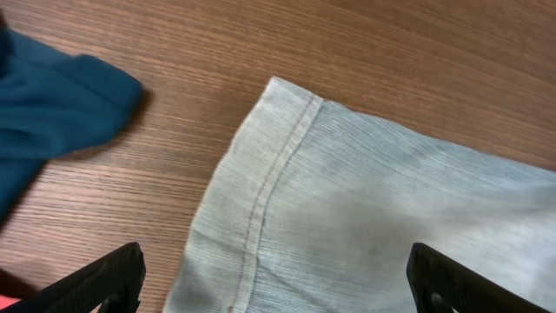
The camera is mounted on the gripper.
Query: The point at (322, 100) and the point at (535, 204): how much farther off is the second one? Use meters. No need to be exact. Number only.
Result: 0.03
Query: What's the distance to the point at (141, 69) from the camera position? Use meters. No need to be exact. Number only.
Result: 0.17
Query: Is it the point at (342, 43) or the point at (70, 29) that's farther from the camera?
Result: point at (342, 43)
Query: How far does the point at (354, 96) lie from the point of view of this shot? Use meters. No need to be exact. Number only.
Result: 0.20
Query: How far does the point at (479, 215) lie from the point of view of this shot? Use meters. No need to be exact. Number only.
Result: 0.21
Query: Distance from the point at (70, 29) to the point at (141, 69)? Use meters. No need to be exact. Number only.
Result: 0.04
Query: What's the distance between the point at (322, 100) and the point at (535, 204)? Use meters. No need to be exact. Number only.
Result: 0.20
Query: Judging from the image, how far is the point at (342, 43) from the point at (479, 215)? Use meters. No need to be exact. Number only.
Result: 0.16
